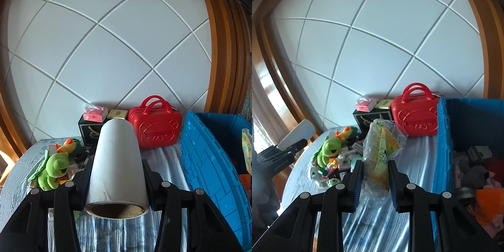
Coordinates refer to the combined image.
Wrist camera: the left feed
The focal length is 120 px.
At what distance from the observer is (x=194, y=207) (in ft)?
0.176

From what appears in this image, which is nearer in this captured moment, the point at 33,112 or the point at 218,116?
the point at 218,116

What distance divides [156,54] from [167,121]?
39.9 centimetres

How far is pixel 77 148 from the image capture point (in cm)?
64.0

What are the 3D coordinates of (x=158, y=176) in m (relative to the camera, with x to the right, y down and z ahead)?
(0.027, 0.041, 0.088)

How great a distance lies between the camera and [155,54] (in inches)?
23.57

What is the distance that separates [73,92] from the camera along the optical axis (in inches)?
26.14

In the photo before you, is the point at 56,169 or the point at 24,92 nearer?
the point at 56,169

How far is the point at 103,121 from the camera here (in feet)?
2.111

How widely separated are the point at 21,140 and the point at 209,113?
1.253 meters

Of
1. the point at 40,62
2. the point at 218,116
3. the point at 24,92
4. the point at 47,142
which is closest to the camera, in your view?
the point at 218,116

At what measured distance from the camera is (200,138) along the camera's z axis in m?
0.361

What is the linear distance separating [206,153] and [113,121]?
346mm

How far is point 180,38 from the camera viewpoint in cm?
54.2

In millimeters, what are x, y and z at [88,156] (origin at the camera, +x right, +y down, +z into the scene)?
(-185, 151, 564)

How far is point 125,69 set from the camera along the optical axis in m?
0.635

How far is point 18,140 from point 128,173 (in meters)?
1.031
